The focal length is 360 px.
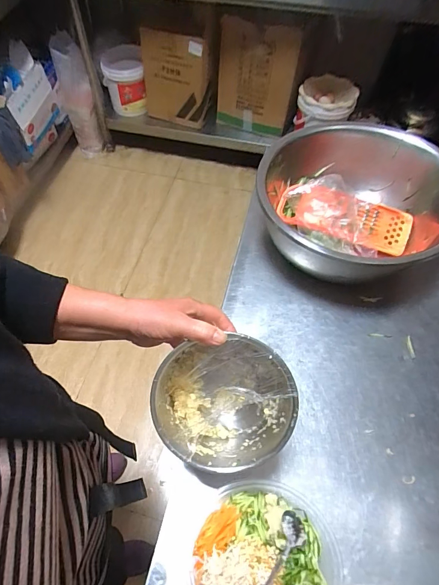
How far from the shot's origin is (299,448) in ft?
1.625

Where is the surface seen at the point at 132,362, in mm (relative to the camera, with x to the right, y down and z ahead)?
(-361, 289, 1395)

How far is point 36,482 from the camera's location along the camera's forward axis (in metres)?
0.229

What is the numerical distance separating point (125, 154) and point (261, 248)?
1699mm

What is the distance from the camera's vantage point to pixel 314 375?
1.867 feet

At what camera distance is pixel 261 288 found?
2.140 feet

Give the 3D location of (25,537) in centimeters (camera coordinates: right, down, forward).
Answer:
(-13.1, 16.5, 20.6)

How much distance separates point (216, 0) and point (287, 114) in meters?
0.537

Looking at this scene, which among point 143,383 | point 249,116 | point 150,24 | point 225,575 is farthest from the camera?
point 249,116

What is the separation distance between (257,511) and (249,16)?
1.854 metres

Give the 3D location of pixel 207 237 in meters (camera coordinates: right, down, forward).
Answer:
(-0.067, -0.252, 1.772)

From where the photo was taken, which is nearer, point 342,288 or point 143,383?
point 342,288

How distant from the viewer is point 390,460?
1.630ft

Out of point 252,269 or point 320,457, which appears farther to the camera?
point 252,269

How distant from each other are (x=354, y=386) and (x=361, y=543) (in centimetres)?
21.6

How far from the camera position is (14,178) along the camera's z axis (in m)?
1.525

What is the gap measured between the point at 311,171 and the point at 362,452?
0.543 metres

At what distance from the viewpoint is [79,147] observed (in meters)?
2.117

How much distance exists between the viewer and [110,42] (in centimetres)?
191.9

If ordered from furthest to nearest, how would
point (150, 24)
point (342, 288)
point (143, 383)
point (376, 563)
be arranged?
1. point (150, 24)
2. point (143, 383)
3. point (342, 288)
4. point (376, 563)

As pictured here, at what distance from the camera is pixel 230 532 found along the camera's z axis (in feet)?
1.244

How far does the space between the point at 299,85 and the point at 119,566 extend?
6.553 ft

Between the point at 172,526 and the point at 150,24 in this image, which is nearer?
the point at 172,526
